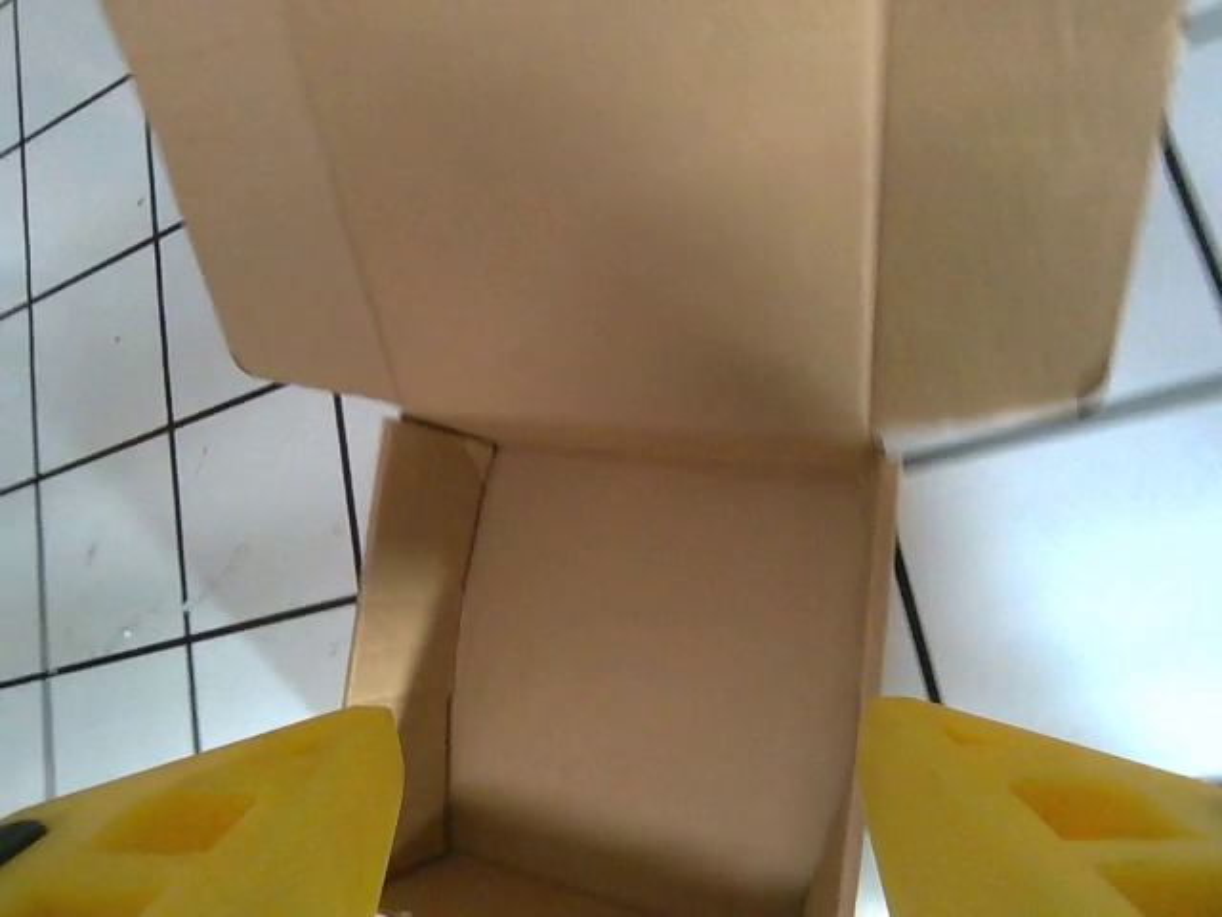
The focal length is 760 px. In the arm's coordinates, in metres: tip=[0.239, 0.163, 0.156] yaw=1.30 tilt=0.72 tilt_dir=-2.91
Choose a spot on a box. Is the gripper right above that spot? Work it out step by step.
Box: at (646, 253)
Spot straight below the gripper: (821, 643)
Offset right in the picture ≈ -0.022 m
Offset up in the picture ≈ 0.098 m
Picture right, in the arm's axes = (cos(yaw), sin(yaw)) = (cos(1.30), sin(1.30)) = (0.267, 0.964)
Picture up, in the arm's axes = (-sin(yaw), cos(yaw)) = (-0.964, 0.267)
Move = offset right * picture right + offset up * picture up = -0.022 * (0.267, 0.964) + 0.098 * (-0.964, 0.267) = (-0.100, 0.005) m
New position = tip + move = (0.239, 0.163) + (-0.100, 0.005) = (0.139, 0.168) m
Length of the move = sqrt((-0.100)^2 + 0.005^2) = 0.100 m
Lined up (within 0.02 m)? 0.100 >= 0.02, so no
